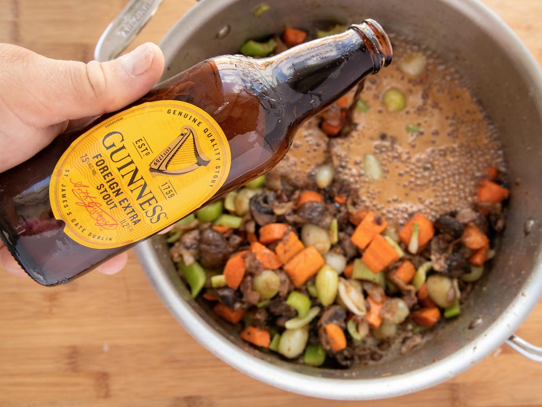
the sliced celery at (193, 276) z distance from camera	42.3 cm
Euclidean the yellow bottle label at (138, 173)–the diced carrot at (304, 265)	16.3 cm
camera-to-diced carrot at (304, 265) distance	42.9 cm
